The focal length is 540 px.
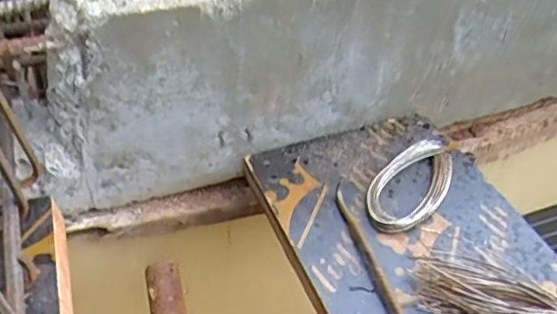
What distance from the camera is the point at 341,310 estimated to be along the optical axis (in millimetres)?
597

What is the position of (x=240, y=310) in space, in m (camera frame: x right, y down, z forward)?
(-0.125, 0.497, 1.745)

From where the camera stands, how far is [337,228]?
68.0cm

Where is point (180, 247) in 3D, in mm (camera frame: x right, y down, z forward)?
(-298, 273, 1624)

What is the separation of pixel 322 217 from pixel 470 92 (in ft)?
1.194

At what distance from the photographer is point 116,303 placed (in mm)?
1593

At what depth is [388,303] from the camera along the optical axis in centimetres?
60.1

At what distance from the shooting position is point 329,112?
804 millimetres

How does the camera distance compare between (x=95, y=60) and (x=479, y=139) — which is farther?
(x=479, y=139)

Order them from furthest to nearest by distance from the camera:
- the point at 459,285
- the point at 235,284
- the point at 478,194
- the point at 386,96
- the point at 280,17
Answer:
the point at 235,284 → the point at 386,96 → the point at 478,194 → the point at 280,17 → the point at 459,285

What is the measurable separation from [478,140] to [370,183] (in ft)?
1.071

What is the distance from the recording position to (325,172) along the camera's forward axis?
75.5cm

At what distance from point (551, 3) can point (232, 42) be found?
51.0 cm

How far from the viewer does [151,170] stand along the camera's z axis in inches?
29.47

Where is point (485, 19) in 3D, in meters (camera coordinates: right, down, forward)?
(0.300, -0.199, 0.778)

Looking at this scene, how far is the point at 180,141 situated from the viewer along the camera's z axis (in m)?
0.739

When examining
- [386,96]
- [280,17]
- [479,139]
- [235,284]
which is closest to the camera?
[280,17]

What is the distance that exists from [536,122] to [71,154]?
0.815 m

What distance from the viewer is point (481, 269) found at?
24.93 inches

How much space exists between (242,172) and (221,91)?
0.503 feet

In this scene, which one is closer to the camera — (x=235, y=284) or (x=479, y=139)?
(x=479, y=139)

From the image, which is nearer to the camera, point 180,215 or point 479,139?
point 180,215

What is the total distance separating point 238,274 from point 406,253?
3.493 ft
